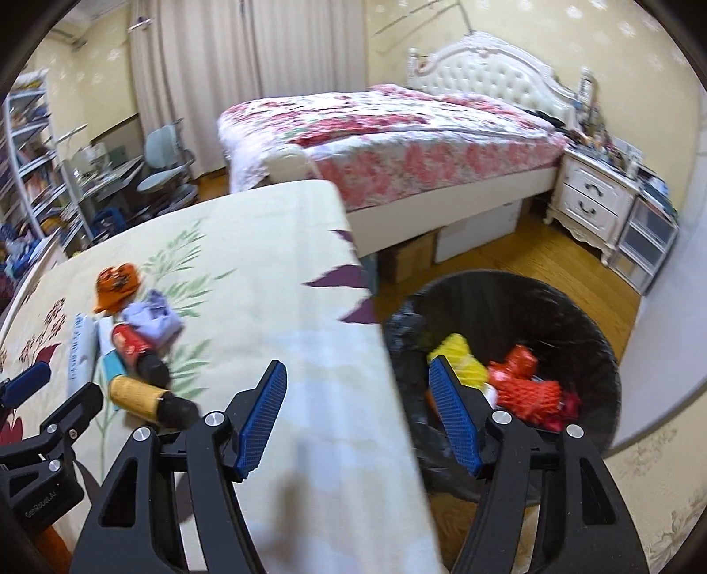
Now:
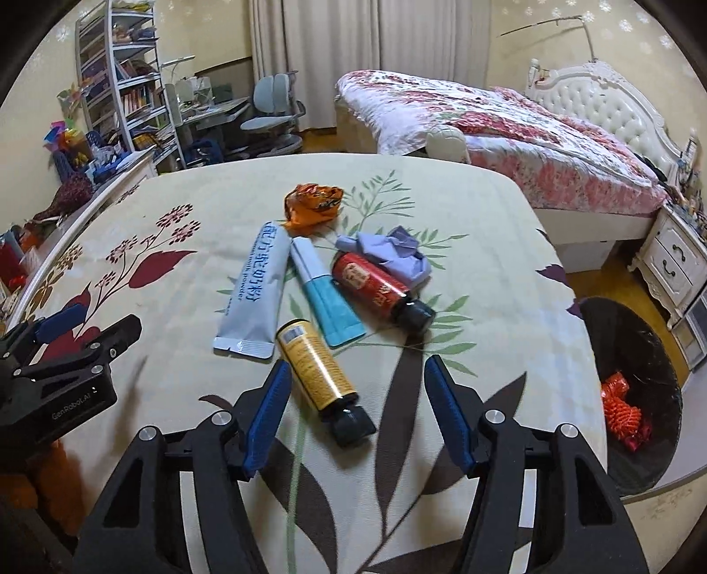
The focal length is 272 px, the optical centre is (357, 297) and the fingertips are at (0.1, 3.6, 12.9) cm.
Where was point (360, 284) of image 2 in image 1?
[122, 352]
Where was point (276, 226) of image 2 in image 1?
[83, 315]
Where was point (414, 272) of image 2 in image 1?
[159, 330]
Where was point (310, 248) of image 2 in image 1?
[110, 325]
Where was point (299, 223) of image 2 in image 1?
[102, 306]
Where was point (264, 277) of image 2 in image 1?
[76, 360]
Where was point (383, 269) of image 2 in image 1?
[137, 335]
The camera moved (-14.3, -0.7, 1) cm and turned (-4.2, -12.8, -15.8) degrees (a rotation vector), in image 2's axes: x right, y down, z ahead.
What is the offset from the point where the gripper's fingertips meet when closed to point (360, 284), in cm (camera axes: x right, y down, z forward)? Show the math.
Same point in image 1: (122, 352)
Lens distortion: too large to triangulate
Depth by eye: about 16.4 cm
Right of the camera = (x - centre x) * depth / focal length = (360 - 357) * 16.4 / 272 = 0.2 cm
Down from the camera = (y - centre y) * depth / focal length = (284 - 297) * 16.4 / 272 = -0.8 cm
Offset = (right, down, depth) - fingertips = (0.2, -0.8, 16.4) - (0.1, 3.6, 12.9) = (0.1, -4.4, 3.5) cm
Between the fingers? no
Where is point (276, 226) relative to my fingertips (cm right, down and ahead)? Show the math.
Same point in image 1: (83, 315)
Lens distortion: too large to triangulate
Depth by eye: about 18.4 cm
Right of the camera: about -5.7 cm
Down from the camera: about -5.0 cm
Offset = (right, down, depth) - fingertips = (-5.7, -5.0, 18.4) - (0.1, 3.6, 12.9) = (-5.8, -8.6, 5.5) cm
Between the fingers? no
